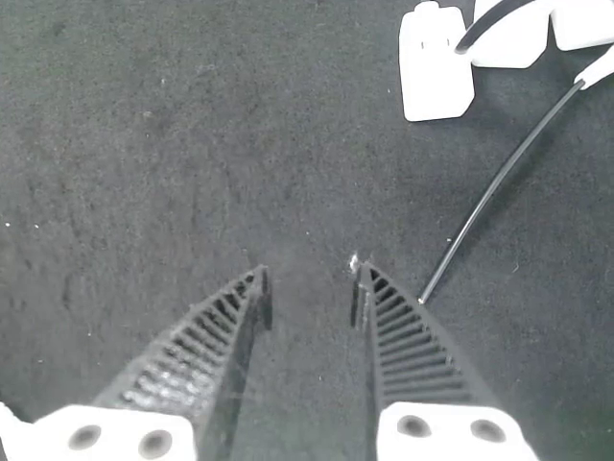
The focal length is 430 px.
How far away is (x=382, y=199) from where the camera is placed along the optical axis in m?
0.218

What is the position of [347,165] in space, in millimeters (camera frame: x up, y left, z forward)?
(30, -23, 223)

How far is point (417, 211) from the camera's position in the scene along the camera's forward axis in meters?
0.215

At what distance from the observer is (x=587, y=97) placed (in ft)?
0.688

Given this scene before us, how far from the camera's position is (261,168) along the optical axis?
9.04 inches

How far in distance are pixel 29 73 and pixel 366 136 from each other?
20.2cm

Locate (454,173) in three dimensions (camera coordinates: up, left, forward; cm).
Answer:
(2.5, -7.5, 21.5)

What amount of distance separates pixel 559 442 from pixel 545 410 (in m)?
0.015

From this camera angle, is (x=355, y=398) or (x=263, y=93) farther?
(x=263, y=93)

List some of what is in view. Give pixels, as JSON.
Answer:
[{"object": "thin black cable", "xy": [498, 182]}]

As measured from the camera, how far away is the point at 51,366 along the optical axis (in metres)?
0.234

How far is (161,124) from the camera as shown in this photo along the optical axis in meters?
0.241

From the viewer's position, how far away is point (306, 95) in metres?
0.231

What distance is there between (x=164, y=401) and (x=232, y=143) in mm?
170

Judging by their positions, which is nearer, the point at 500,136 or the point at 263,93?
the point at 500,136

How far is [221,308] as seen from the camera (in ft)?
0.368

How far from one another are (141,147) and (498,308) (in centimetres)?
20.1
